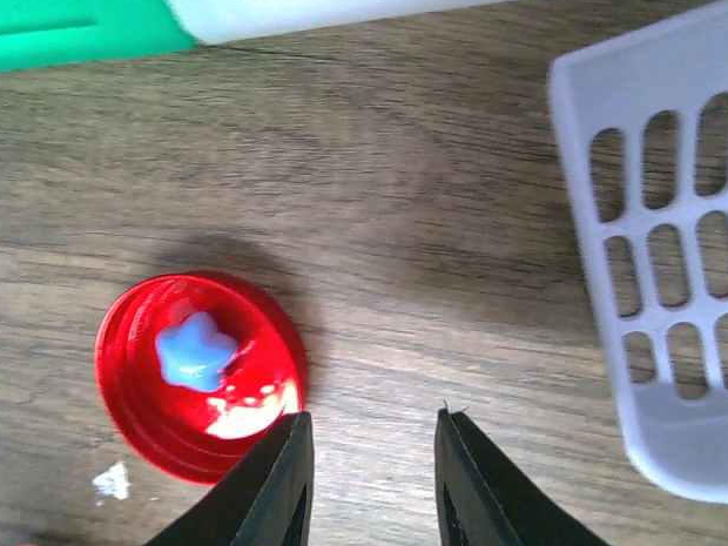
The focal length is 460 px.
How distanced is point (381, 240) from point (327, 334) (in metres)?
0.03

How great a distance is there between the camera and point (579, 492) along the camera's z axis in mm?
126

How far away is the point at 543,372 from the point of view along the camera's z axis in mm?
122

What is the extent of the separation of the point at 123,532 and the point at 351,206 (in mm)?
147

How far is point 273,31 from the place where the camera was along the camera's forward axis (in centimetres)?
9.1

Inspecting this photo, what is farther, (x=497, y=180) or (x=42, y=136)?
(x=42, y=136)

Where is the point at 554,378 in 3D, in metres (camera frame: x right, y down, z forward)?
(0.051, 0.028, 0.121)

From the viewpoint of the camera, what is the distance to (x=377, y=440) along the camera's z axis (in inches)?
5.36

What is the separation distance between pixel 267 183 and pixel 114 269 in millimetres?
59

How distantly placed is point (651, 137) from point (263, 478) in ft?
0.35

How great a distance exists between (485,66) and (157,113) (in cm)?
9.1

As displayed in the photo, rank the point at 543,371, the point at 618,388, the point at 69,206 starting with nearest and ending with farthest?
1. the point at 618,388
2. the point at 543,371
3. the point at 69,206

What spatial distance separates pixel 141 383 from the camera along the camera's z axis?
14.7cm

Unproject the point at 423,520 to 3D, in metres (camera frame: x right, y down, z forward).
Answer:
(0.018, 0.076, 0.138)

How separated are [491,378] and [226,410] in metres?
0.08

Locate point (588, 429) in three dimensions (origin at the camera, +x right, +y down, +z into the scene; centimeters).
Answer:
(6.1, 4.2, 12.2)

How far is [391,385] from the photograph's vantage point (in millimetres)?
132

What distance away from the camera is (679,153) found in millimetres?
102

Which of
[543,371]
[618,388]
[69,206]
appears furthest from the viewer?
[69,206]

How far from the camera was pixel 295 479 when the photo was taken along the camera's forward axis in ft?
0.27

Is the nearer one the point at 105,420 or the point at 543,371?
the point at 543,371

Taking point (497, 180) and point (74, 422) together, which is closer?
point (497, 180)

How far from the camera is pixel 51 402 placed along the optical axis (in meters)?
0.16
